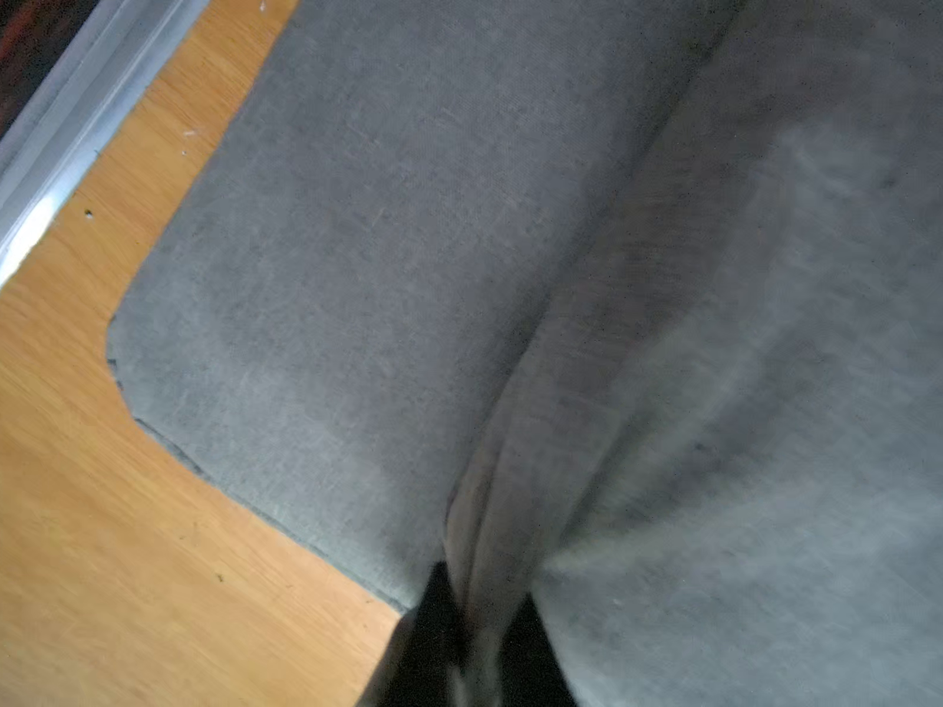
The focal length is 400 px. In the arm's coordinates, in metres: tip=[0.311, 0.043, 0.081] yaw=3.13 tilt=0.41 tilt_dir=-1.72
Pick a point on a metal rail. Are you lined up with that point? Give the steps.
Metal rail: at (13, 201)
Where the gripper would land: (457, 574)
Offset right in the image ≈ -0.177 m
Offset up in the image ≈ 0.104 m
Image right, in the arm's axes = (cos(yaw), sin(yaw)) = (cos(3.13), sin(3.13)) = (-1.000, 0.012)
Image up, in the arm's axes = (-sin(yaw), cos(yaw)) = (-0.012, -1.000)
Move = offset right × image right + offset up × image up = -0.177 × (-1.000, 0.012) + 0.104 × (-0.012, -1.000) = (0.176, -0.106) m
Goal = tip + move = (0.311, 0.043) + (0.176, -0.106) = (0.487, -0.063) m
Length of the move = √(0.176² + (-0.106)²) = 0.205 m
Lined up (within 0.02 m)? 0.205 ≥ 0.02, so no
